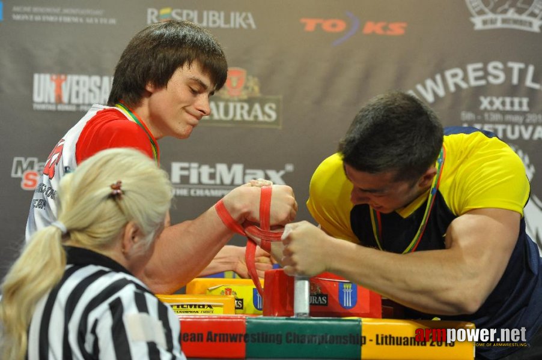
**Question:** Estimate the distance from the camera to the medal ribbon located at x=424, y=220.
A: 6.5 ft
B: 9.7 ft
**Answer:** A: 6.5 ft

**Question:** How much more depth does the spot at x=175, y=49 have than the spot at x=306, y=253?
A: 0.3 ft
B: 0.5 ft
C: 1.1 ft
D: 0.7 ft
**Answer:** C: 1.1 ft

**Question:** I need the actual distance from the medal ribbon located at x=424, y=220 to the yellow sleeve located at x=332, y=199, not the on-screen one.
A: 1.5 ft
B: 0.7 ft
C: 3.3 ft
D: 0.3 ft
**Answer:** B: 0.7 ft

**Question:** Estimate the camera's range to the yellow and black jersey located at x=455, y=196.
A: 10.4 ft
B: 6.4 ft
C: 27.0 ft
D: 16.8 ft
**Answer:** B: 6.4 ft

**Question:** At what distance from the camera does the yellow sleeve located at x=332, y=199 appear?
A: 6.9 ft
B: 12.3 ft
C: 39.3 ft
D: 22.0 ft
**Answer:** A: 6.9 ft

**Question:** depth of the spot at x=444, y=195
A: 4.5 ft
B: 6.5 ft
**Answer:** B: 6.5 ft

